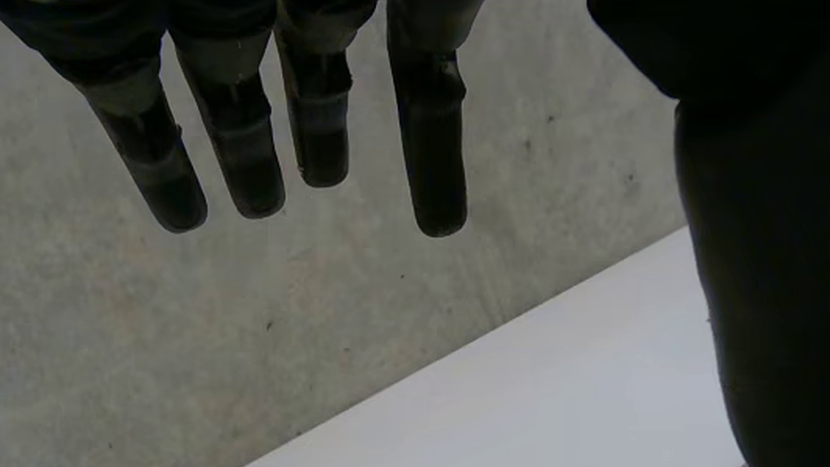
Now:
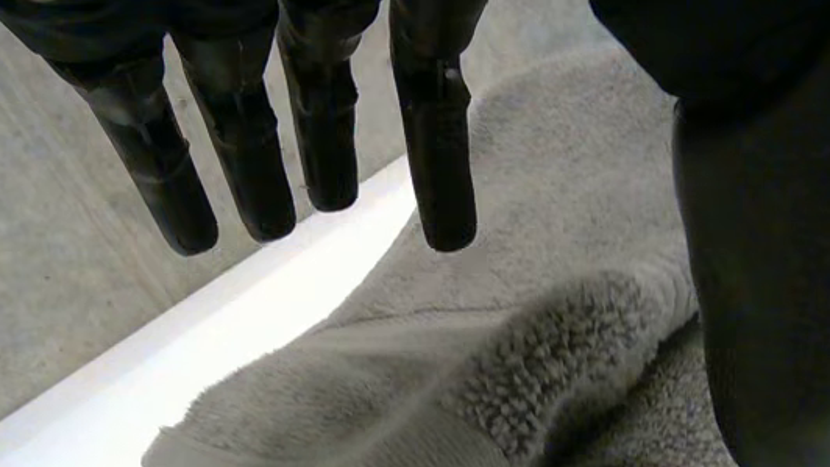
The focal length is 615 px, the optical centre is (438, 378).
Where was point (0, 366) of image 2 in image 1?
[347, 359]
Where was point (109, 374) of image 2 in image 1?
[462, 384]
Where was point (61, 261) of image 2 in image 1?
[417, 263]
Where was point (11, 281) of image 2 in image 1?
[373, 277]
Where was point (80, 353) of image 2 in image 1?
[415, 359]
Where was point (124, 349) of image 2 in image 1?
[463, 360]
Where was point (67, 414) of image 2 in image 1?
[431, 420]
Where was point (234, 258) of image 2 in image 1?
[567, 283]
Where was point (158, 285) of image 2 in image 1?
[494, 299]
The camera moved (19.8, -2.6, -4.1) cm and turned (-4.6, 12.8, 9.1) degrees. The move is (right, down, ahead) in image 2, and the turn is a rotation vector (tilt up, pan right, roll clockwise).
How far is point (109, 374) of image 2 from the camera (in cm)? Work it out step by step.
Match in image 1: (462, 384)
Lens distortion: small
With the camera's turn undone = (462, 384) rotated by (4.6, -12.8, -9.1) degrees = (320, 341)
Shift in x = 320 - 109 = 211 px
Pixels from centre = 320 - 438 = -118 px
Depth = (focal length * move right - pixels from centre * move ahead) / shift = (615 * 19.8 - (-118) * (-4.1)) / 211 = (12177 - 483.8) / 211 = 11693.2 / 211 = 55.4 cm
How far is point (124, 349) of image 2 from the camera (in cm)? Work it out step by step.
Match in image 1: (463, 360)
Lens distortion: small
With the camera's turn undone = (463, 360) rotated by (4.6, -12.8, -9.1) degrees = (317, 317)
Shift in x = 317 - 124 = 193 px
Pixels from centre = 317 - 438 = -121 px
Depth = (focal length * move right - pixels from centre * move ahead) / shift = (615 * 19.8 - (-121) * (-4.1)) / 193 = (12177 - 496.1) / 193 = 11680.9 / 193 = 60.5 cm
